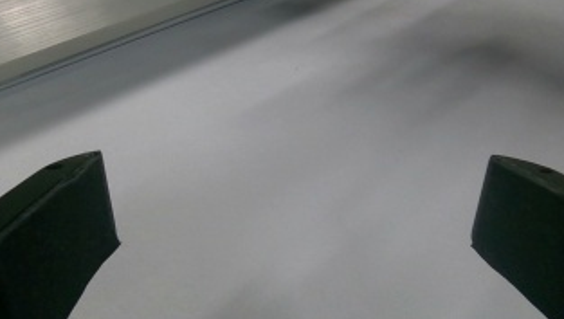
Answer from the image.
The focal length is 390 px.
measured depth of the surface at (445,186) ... 187 mm.
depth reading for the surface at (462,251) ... 163 mm.
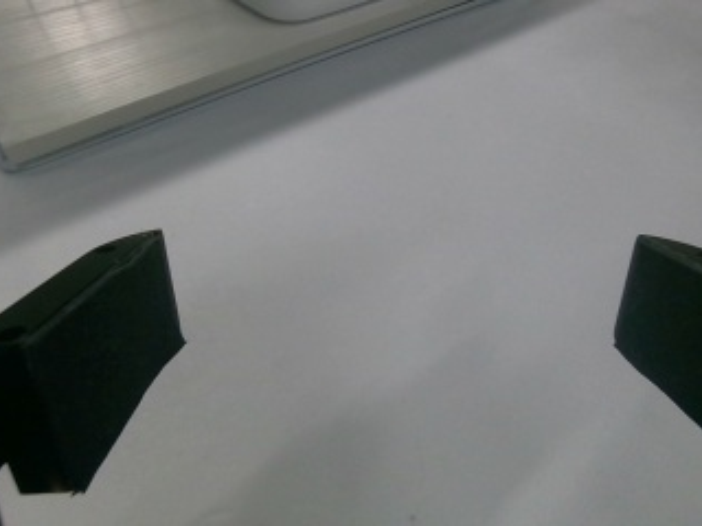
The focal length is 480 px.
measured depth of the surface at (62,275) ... 78 mm.
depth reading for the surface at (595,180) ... 222 mm.
